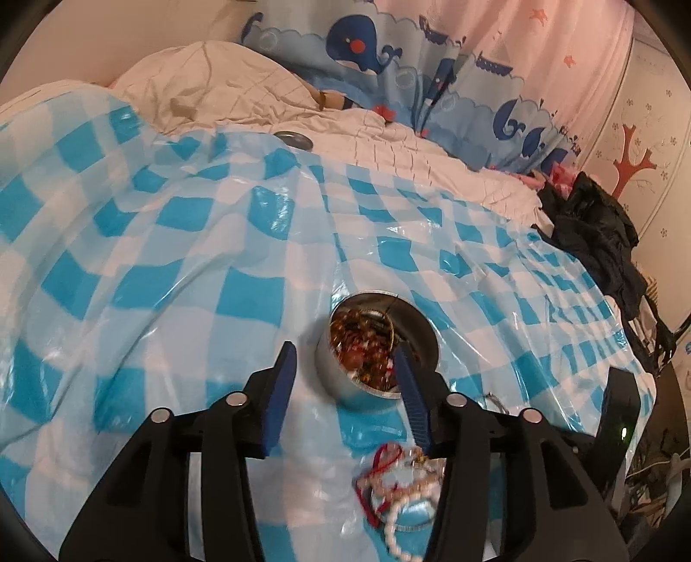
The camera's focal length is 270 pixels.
point (403, 106) distance from viewpoint ... 825mm
point (416, 377) depth estimate ... 92mm
point (366, 65) observed depth ... 710mm
